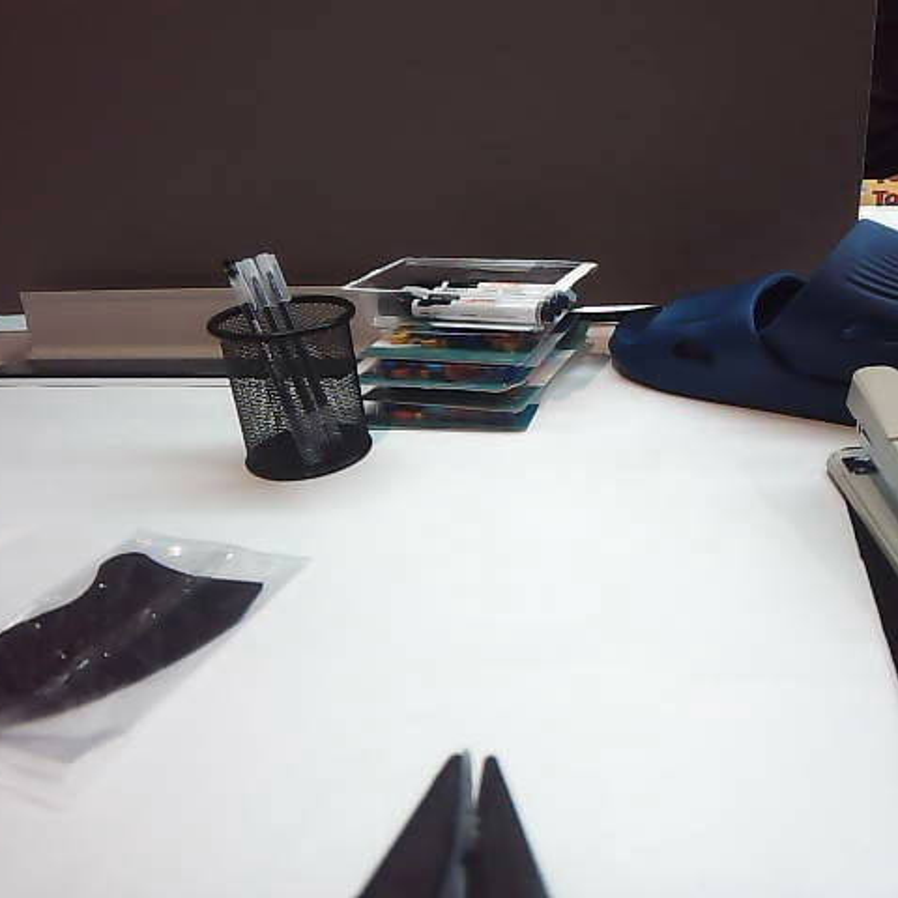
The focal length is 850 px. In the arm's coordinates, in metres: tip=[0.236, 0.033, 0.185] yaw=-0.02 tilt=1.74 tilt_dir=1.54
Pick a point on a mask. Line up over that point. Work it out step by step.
Mask: pixel (107, 629)
Going straight down, the gripper lands: below the picture
Error right in the picture ≈ -0.222 m
Error up in the picture ≈ 0.269 m
Picture right, in the arm's axes = (cos(yaw), sin(yaw)) = (cos(-0.02), sin(-0.02)) = (1.000, -0.020)
Picture up, in the arm's axes = (-sin(yaw), cos(yaw)) = (0.020, 1.000)
Move = error right · picture right + error up · picture up = -0.222 · (1.000, -0.020) + 0.269 · (0.020, 1.000) = (-0.217, 0.273) m
New position = tip + move = (0.236, 0.033) + (-0.217, 0.273) = (0.019, 0.306) m
Length of the move = √((-0.217)² + 0.273²) = 0.349 m
Already lined up (within 0.02 m)? 0.349 ≥ 0.02, so no
